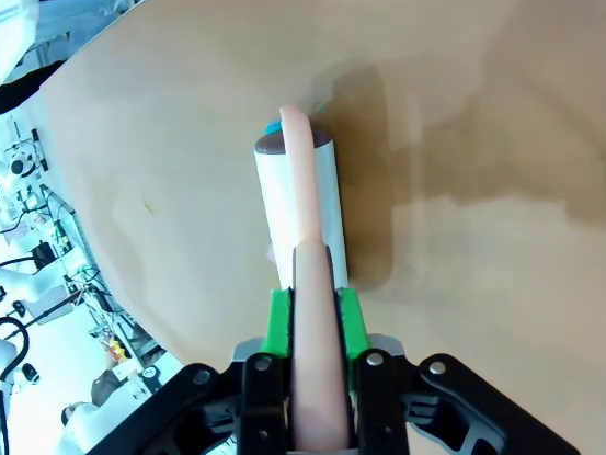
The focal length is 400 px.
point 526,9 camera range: 12 centimetres
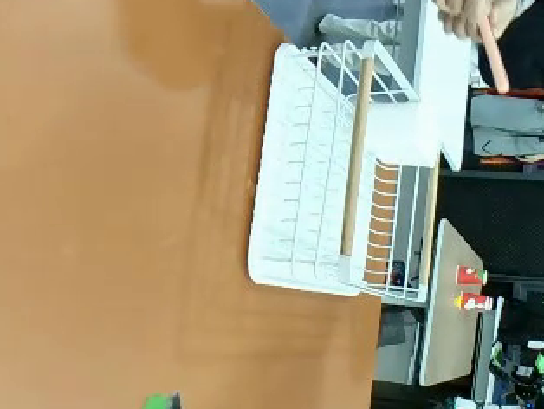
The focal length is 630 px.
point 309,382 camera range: 95 centimetres
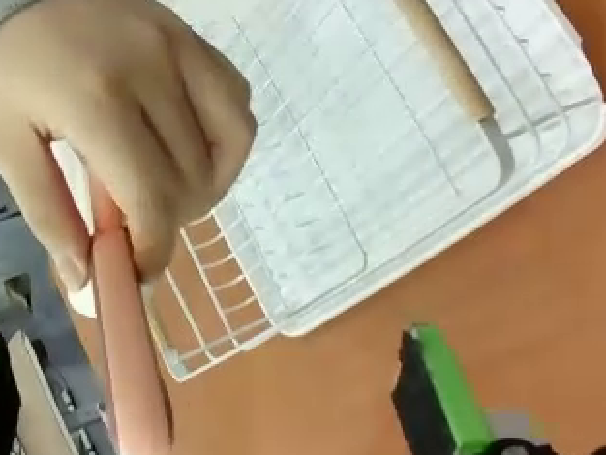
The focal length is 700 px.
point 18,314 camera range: 457 centimetres
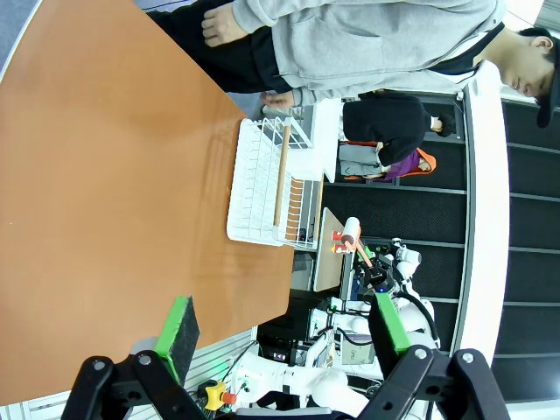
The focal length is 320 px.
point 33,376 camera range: 27 centimetres
